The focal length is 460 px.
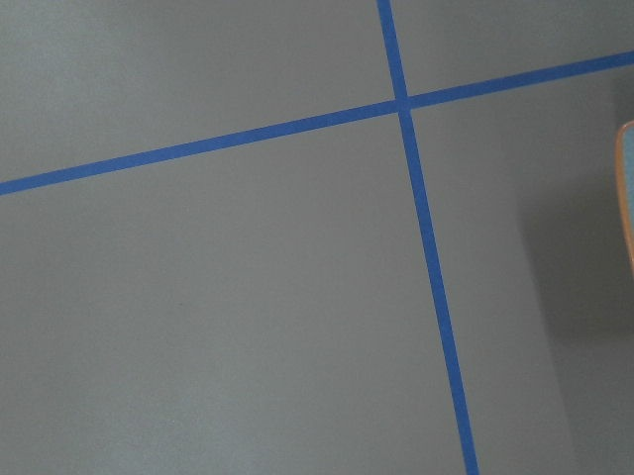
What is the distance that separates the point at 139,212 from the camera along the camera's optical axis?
380 mm

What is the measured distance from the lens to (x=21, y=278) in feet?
1.27

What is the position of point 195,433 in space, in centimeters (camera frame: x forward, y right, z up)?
(38.6, -10.2, -16.4)

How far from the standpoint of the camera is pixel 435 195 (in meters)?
0.37

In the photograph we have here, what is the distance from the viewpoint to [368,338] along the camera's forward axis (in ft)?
1.23

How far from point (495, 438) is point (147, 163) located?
36.3 cm

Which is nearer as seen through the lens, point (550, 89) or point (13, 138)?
point (550, 89)

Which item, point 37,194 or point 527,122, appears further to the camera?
point 37,194

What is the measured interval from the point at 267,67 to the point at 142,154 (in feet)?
0.41

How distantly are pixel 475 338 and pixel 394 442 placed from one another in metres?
0.11

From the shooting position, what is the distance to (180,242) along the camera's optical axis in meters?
0.38

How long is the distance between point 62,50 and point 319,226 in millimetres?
256

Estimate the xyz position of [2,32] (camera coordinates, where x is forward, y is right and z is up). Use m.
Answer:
(0.379, -0.261, 0.173)

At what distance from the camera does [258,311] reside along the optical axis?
37.9cm

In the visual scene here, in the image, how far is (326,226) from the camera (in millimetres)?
373

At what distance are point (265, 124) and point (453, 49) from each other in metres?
0.16

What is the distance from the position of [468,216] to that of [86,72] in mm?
332

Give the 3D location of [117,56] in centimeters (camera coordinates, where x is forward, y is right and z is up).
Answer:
(37.5, -16.3, 14.9)

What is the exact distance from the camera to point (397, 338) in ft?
1.23

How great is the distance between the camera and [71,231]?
0.38 meters
